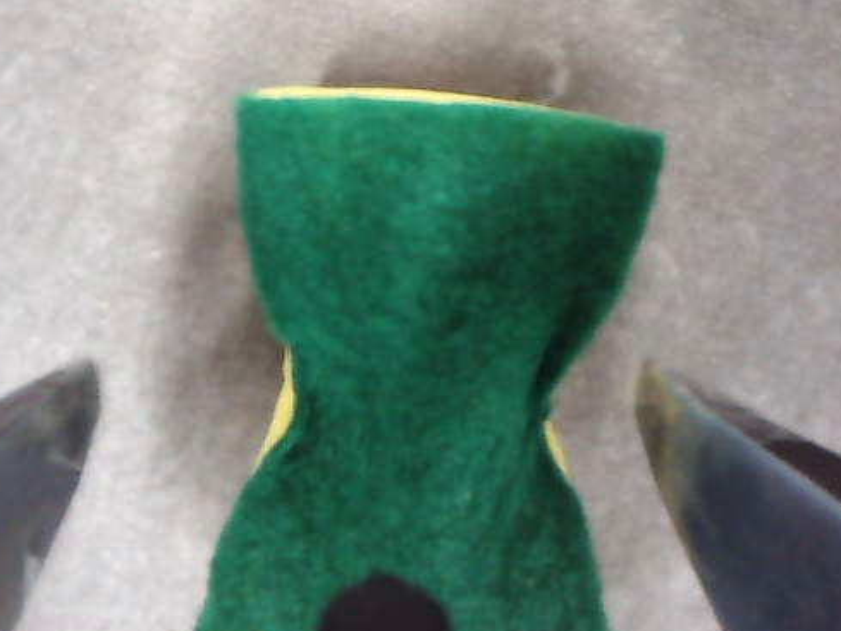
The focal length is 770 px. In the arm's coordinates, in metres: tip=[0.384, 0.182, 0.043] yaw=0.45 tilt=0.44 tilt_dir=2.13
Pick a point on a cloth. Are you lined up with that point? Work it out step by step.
Cloth: pixel (435, 332)
Going straight down, the gripper lands at: (377, 414)
Gap right in the picture ~ 0.009 m
Gap up in the picture ~ 0.014 m
Picture right, in the arm's axes = (cos(yaw), sin(yaw)) = (cos(0.45), sin(0.45)) = (0.900, 0.435)
Picture up, in the arm's axes = (-sin(yaw), cos(yaw)) = (-0.435, 0.900)
Move = gap right * picture right + gap up * picture up = 0.009 * (0.900, 0.435) + 0.014 * (-0.435, 0.900) = (0.002, 0.017) m
Goal = tip + move = (0.384, 0.182) + (0.002, 0.017) = (0.386, 0.199) m
Distance to move = sqrt(0.002**2 + 0.017**2) = 0.017 m
Lined up (within 0.02 m)? 0.017 < 0.02, so yes
